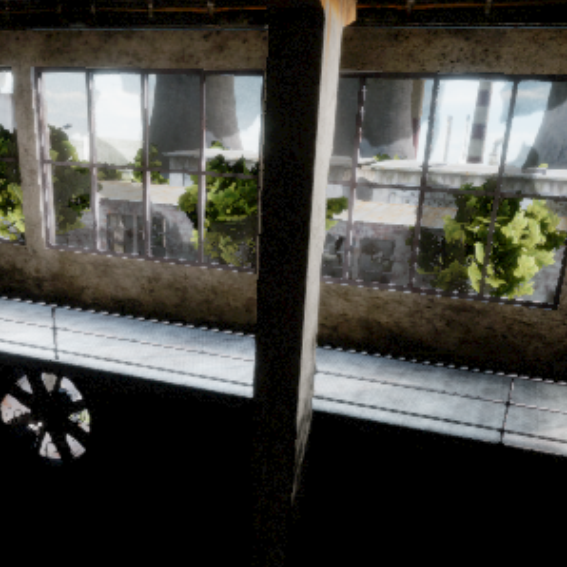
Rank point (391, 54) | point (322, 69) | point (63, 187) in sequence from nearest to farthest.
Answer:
point (322, 69) < point (391, 54) < point (63, 187)

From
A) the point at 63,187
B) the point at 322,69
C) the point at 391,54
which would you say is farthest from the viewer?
the point at 63,187

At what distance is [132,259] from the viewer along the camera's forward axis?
31.9ft

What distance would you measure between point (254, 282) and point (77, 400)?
162 inches

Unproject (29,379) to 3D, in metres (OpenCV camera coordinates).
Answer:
(-4.50, 1.77, 10.78)

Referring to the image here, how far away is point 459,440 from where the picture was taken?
18.7ft

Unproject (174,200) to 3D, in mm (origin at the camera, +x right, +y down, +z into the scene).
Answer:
(-5941, -4126, 34744)

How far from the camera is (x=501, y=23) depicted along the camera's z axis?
7.47m

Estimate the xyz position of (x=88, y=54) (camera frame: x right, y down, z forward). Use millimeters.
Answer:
(-2764, -3119, 9513)

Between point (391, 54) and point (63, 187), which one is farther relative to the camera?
point (63, 187)

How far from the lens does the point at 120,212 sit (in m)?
35.0

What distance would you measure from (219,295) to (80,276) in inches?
97.7

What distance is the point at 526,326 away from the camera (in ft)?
25.4

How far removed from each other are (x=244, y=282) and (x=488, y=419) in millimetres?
4209

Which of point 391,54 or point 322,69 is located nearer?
point 322,69

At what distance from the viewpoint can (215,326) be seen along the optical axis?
9.35 metres

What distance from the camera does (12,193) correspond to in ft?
93.6

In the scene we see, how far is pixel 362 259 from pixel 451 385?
117 ft

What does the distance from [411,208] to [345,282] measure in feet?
87.0

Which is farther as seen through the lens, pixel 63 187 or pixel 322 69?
pixel 63 187

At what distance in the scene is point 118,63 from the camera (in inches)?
369

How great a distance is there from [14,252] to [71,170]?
2034cm

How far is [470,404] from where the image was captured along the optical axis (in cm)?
665
